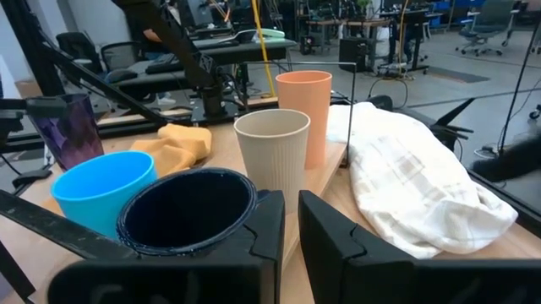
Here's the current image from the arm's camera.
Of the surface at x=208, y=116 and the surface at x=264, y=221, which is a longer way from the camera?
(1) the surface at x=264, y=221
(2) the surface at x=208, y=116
2
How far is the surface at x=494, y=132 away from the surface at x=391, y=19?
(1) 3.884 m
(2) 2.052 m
2
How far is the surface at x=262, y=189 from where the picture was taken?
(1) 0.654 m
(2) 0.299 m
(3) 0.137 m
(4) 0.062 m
2
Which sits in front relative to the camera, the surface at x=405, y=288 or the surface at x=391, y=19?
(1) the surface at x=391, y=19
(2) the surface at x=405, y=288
2
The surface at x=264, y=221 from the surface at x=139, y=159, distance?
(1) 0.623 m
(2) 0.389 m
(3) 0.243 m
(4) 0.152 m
3
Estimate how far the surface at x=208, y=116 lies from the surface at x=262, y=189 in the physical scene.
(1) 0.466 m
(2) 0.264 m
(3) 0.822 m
1
